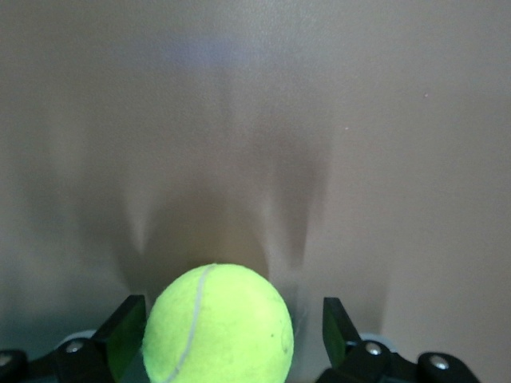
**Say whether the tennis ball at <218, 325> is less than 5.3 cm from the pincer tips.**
yes

